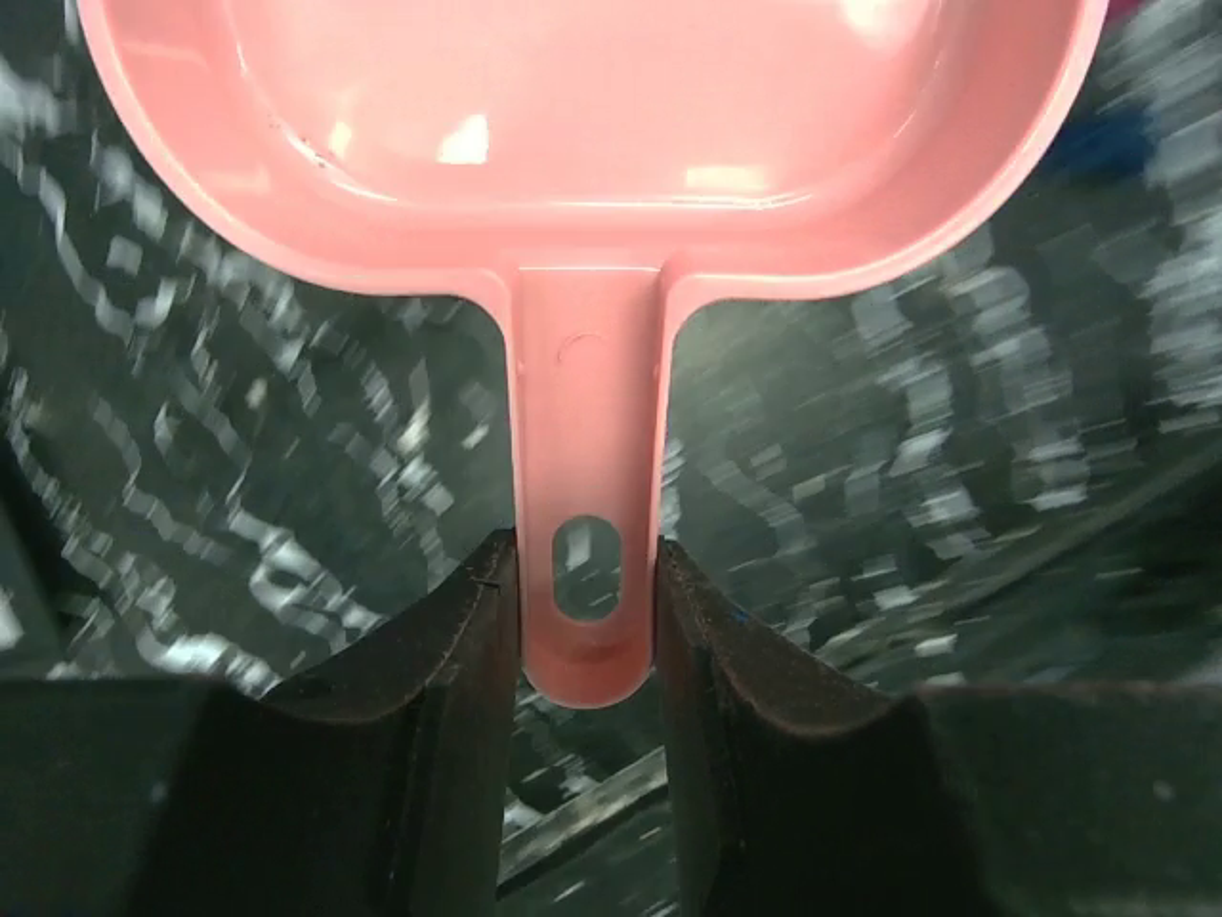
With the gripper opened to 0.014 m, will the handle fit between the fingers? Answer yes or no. no
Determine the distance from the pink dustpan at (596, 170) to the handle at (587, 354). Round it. 0.03 m
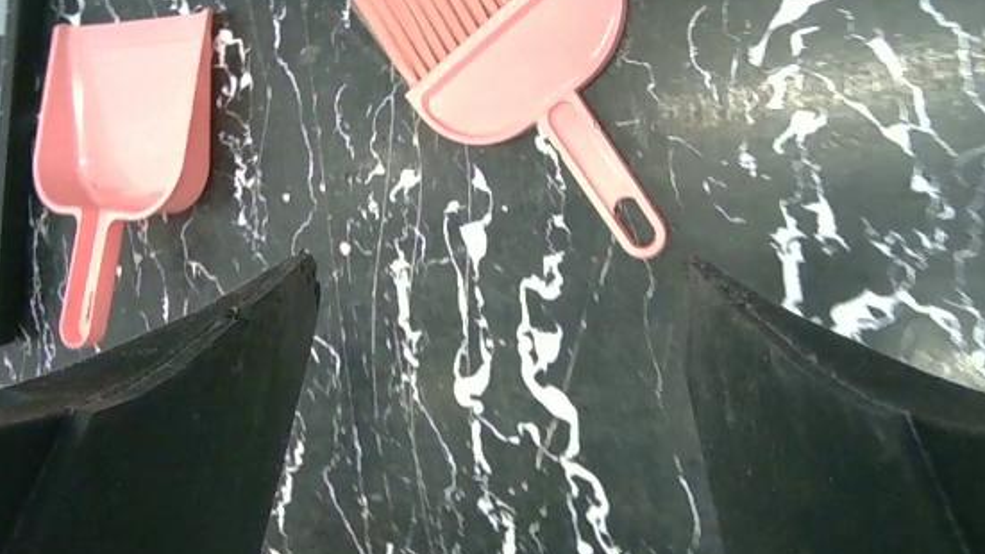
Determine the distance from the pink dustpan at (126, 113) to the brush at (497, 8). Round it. 0.27 m
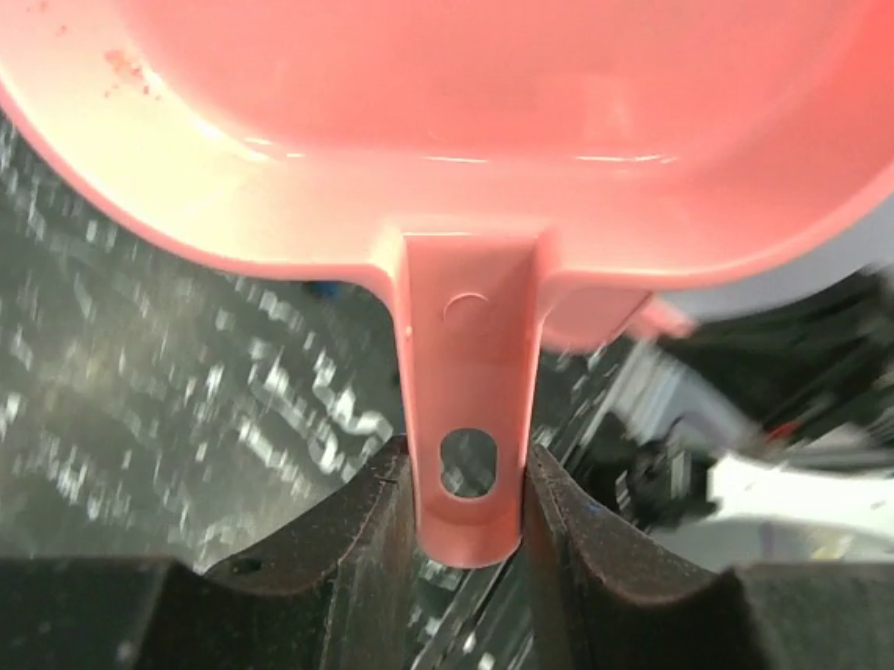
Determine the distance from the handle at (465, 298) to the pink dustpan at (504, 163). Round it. 0.03 m
